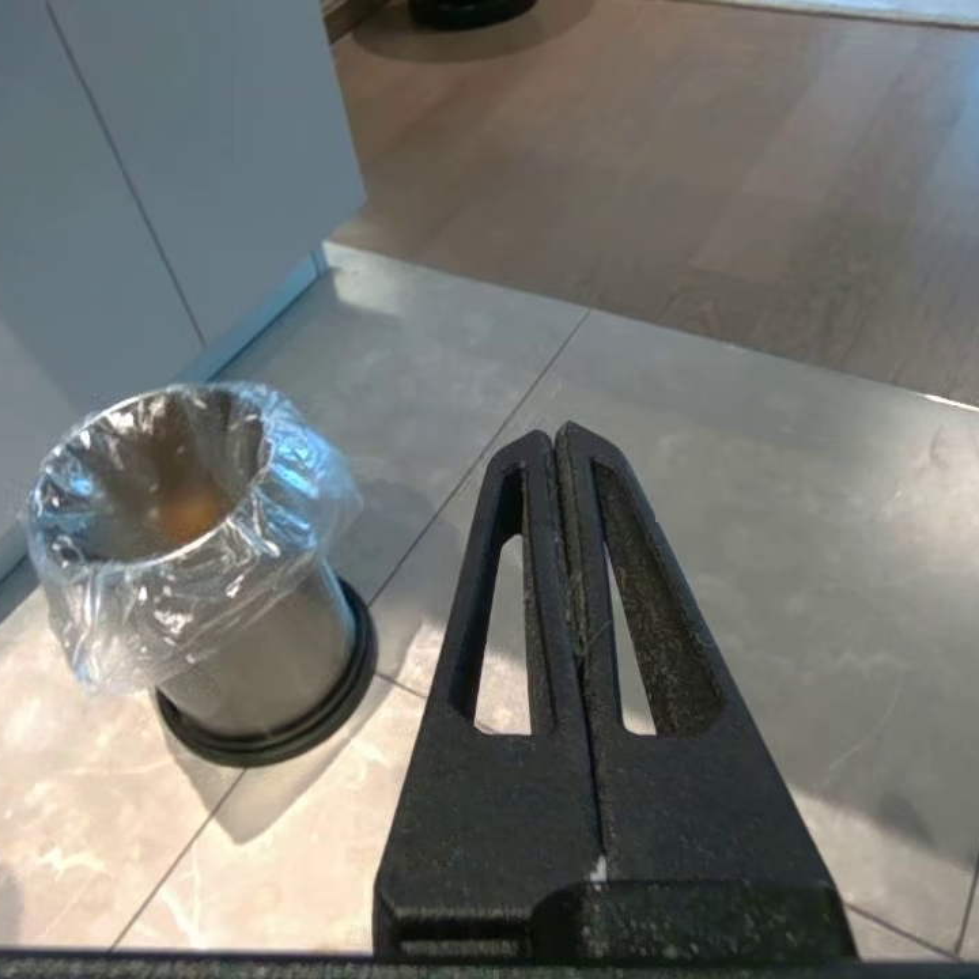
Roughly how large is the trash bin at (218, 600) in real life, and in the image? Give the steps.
Real size ≈ 35.1 cm
Edge pixels: (153, 392), (269, 762)
Size in the image = √((269 − 153)² + (762 − 392)²) = 388 px
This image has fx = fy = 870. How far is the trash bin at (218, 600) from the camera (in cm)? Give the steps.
Distance = focal length × real size / size in the image = 870 × 35.1 / 388 = 78.7 cm
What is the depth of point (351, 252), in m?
1.313
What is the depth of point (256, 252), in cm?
106.9
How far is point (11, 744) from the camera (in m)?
0.867
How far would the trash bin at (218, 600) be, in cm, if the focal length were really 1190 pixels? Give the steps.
Distance = focal length × real size / size in the image = 1190 × 35.1 / 388 = 107.7 cm
